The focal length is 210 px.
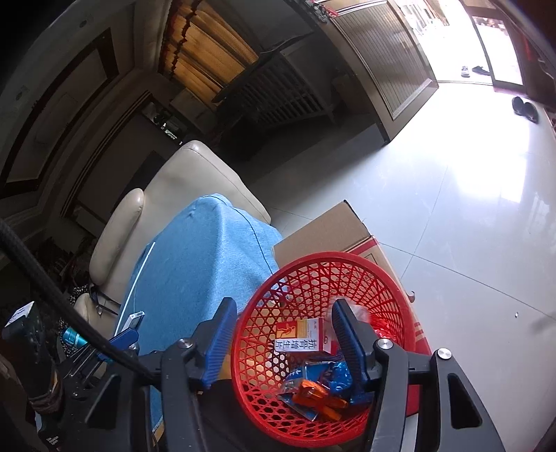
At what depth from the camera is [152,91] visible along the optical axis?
9.792 ft

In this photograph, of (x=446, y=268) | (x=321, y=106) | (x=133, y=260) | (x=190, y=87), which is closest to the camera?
(x=446, y=268)

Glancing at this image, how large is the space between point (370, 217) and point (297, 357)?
2.729ft

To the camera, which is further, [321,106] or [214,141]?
[214,141]

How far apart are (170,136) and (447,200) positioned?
15.890 feet

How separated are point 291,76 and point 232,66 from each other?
1667 mm

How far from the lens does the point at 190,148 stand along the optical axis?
0.847 metres

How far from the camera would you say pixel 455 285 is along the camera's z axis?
53.3 centimetres

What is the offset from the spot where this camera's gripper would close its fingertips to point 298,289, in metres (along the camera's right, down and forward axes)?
(0.024, 0.029, 0.185)

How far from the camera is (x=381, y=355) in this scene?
0.070 m

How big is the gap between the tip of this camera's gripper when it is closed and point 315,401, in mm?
169

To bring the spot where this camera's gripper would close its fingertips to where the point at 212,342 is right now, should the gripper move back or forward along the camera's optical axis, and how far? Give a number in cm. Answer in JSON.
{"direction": "back", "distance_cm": 4.8}

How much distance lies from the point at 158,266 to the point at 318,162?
130.2cm

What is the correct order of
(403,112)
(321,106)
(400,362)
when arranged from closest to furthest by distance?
(400,362)
(403,112)
(321,106)

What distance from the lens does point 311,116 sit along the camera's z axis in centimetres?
165.2

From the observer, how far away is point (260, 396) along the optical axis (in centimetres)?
23.4

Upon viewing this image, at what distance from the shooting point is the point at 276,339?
29.4 cm

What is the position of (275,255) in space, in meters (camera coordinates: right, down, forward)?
(-0.014, 0.022, 0.494)

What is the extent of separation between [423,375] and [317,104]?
1873 mm

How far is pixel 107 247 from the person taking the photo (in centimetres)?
74.0

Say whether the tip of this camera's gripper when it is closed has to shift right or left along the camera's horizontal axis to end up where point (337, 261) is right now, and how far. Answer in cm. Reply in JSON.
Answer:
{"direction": "right", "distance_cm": 6.7}

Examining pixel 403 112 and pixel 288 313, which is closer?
pixel 288 313

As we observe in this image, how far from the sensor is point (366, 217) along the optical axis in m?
0.961

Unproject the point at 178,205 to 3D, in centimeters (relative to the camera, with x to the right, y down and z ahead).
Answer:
(-46.8, -18.1, 87.8)

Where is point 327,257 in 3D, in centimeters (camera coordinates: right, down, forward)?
(5.8, 1.5, 26.5)

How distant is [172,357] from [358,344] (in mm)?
75

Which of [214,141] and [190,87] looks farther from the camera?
[190,87]
